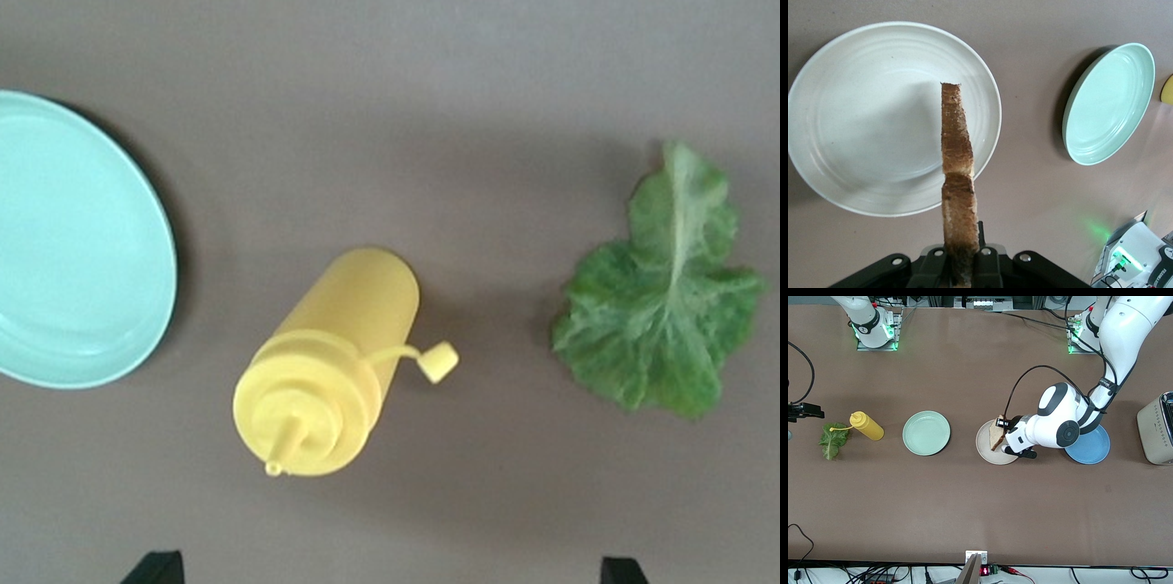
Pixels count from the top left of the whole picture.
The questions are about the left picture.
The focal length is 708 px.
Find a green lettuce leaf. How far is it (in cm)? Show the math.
Position in the image: (659, 308)
Endpoints: (613, 401), (724, 178)
Size in the image = √((724 − 613)² + (401 − 178)²) = 249 px
Actual size ≈ 15.3 cm
Depth = focal length × actual size ÷ size in the image = 708 × 15.3 ÷ 249 = 43.5 cm
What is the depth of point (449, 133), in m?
0.415
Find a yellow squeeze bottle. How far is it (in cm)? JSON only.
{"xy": [329, 361], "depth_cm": 30.4}
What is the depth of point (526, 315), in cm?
45.2
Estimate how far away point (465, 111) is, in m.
0.409
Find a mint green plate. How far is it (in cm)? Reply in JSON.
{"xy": [30, 235], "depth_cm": 47.1}
